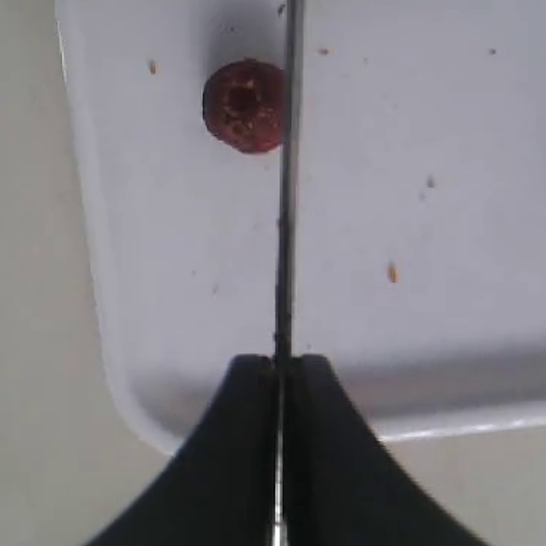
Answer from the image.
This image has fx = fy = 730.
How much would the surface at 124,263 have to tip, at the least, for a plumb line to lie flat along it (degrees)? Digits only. 82
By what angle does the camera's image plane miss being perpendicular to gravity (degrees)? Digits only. 11
